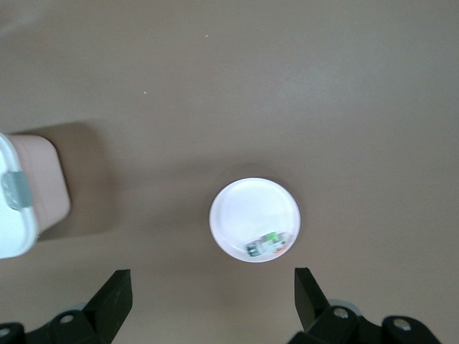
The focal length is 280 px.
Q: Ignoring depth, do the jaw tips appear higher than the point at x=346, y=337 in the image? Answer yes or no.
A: Yes.
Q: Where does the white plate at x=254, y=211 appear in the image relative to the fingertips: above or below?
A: Above.
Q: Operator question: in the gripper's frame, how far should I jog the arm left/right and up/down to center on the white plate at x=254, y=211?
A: Right: 6.2 centimetres; down: 6.9 centimetres.
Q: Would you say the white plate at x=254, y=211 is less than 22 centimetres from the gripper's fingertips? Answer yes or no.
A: No.
